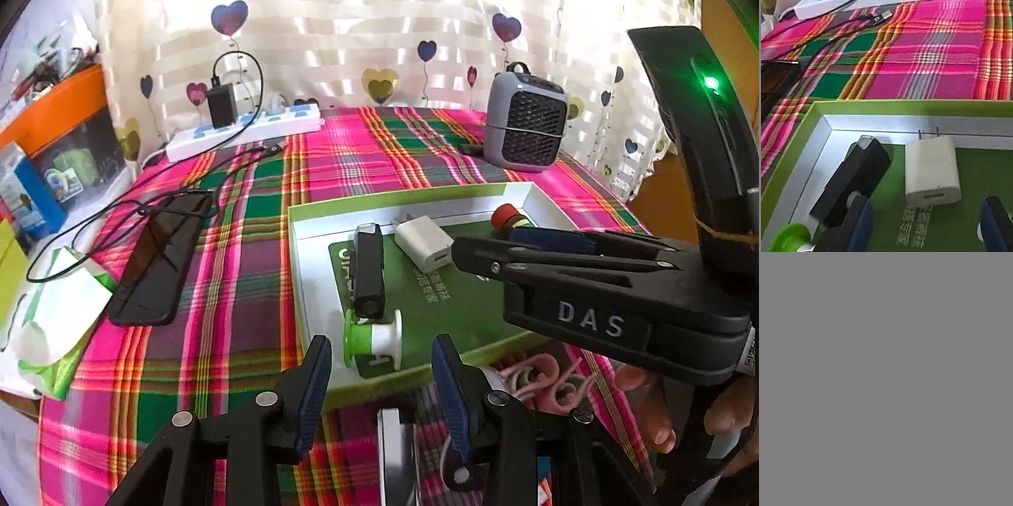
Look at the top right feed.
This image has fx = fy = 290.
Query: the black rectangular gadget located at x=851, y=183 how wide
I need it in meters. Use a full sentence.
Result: To grasp the black rectangular gadget located at x=851, y=183, the gripper must open about 0.028 m.
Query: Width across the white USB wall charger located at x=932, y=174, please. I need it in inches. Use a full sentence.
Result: In reality, the white USB wall charger located at x=932, y=174 is 1.3 in wide.
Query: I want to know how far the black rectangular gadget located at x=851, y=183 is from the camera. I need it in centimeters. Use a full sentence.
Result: The black rectangular gadget located at x=851, y=183 appears at a camera distance of 17.1 cm.
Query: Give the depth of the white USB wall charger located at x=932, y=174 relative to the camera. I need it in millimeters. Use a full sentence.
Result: The z-distance from the camera to the white USB wall charger located at x=932, y=174 is 169 mm.
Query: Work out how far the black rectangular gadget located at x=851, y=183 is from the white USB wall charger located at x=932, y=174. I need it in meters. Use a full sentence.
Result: The distance of the black rectangular gadget located at x=851, y=183 from the white USB wall charger located at x=932, y=174 is about 0.050 m.
